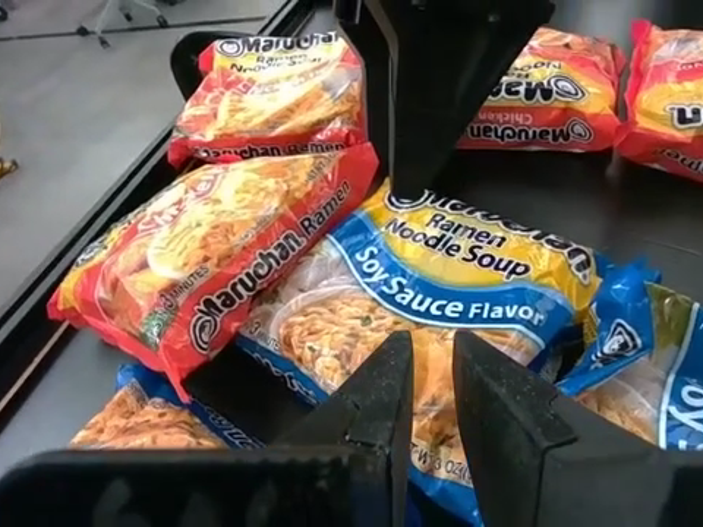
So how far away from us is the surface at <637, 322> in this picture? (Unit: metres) 0.124 metres from the camera.
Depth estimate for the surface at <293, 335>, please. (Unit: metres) Roughly 0.173 metres.
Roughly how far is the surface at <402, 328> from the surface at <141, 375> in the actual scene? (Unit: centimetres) About 11.5 centimetres.
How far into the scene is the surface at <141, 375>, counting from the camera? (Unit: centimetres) The depth is 20.2 centimetres.
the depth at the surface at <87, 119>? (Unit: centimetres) Roughly 251.4 centimetres.
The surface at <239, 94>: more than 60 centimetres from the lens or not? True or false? false
